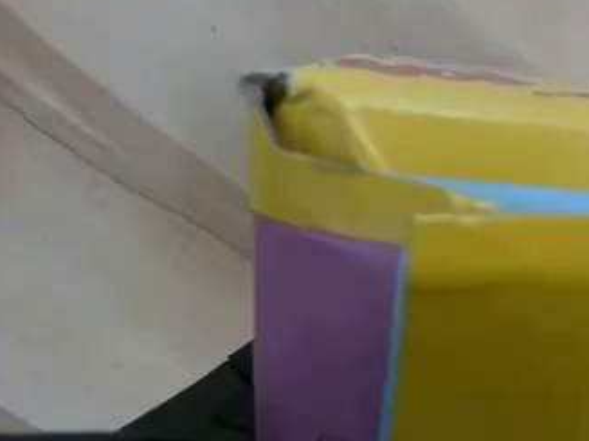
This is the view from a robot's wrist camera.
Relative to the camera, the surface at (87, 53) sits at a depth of 16.4 cm.
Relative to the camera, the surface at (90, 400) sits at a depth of 19.2 cm.
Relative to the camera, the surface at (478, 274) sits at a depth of 4.7 cm.
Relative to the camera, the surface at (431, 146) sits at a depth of 5.2 cm.
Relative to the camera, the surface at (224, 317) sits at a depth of 17.9 cm.
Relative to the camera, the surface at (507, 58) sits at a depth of 15.0 cm.
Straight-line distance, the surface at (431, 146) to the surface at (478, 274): 1.2 cm.
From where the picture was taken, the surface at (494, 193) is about 5.0 cm away.
